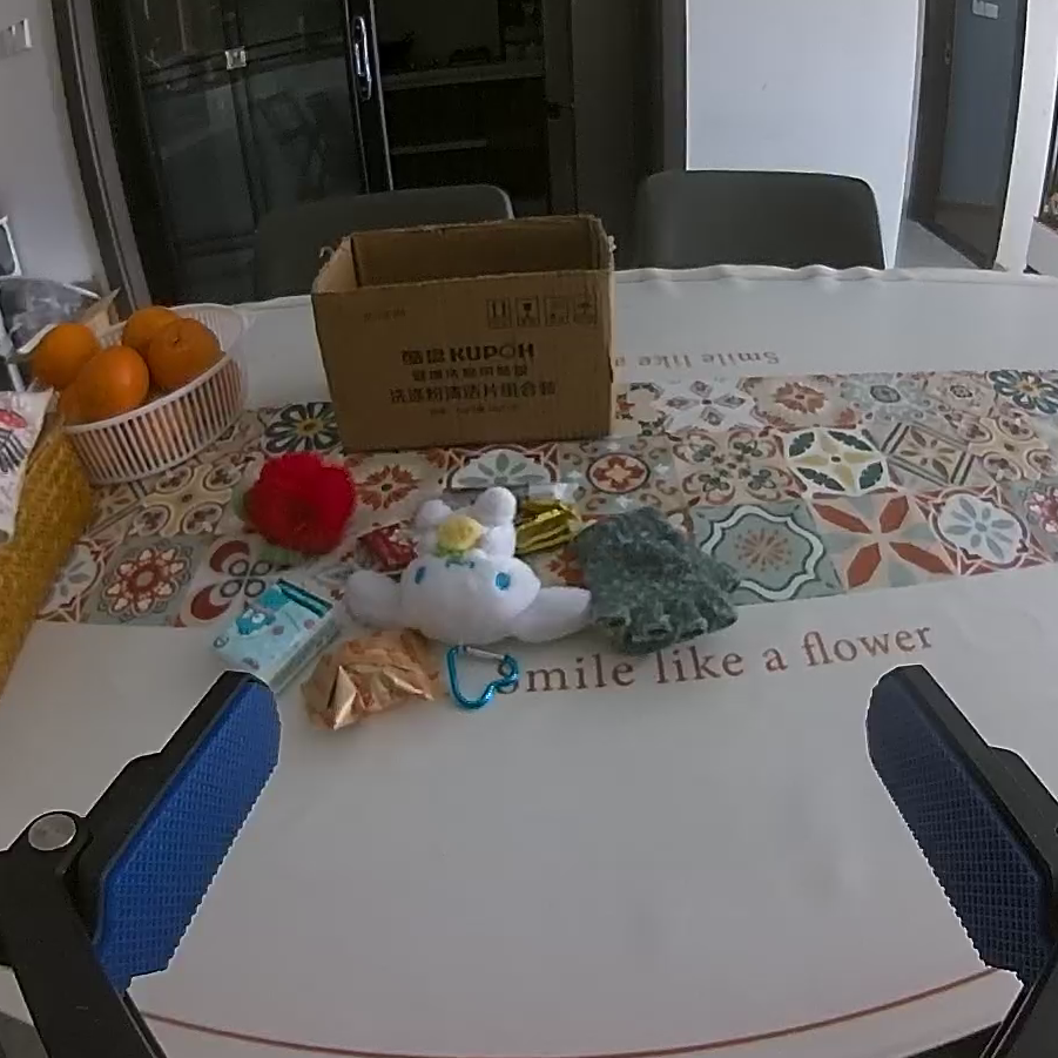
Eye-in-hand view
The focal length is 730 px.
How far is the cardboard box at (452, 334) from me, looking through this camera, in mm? ~539 mm
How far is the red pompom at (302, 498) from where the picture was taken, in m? ~0.472 m
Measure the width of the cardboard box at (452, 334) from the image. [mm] ~228 mm
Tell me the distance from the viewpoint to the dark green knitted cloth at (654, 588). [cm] ~42.1 cm
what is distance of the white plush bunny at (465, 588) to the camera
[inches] ~16.0 in
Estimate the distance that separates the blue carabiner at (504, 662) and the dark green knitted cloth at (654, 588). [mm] ~100 mm
